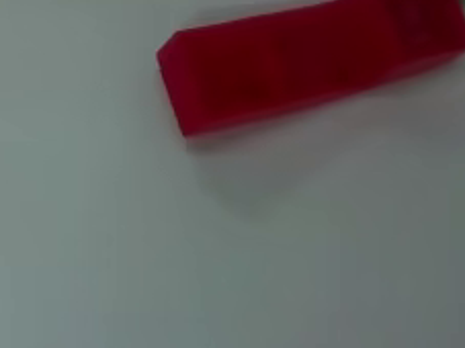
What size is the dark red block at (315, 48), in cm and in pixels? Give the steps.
Real size ≈ 4.8 cm
Edges: (169, 92), (460, 5)
Apparent size = √((460 - 169)² + (92 - 5)²) = 304 px
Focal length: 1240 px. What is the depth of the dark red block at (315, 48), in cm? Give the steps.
Depth = focal length × real size / apparent size = 1240 × 4.8 / 304 = 19.6 cm
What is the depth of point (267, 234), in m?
0.20
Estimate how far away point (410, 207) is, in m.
0.20
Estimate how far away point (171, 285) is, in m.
0.20
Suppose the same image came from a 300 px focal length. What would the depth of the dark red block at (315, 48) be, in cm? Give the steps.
Depth = focal length × real size / apparent size = 300 × 4.8 / 304 = 4.7 cm
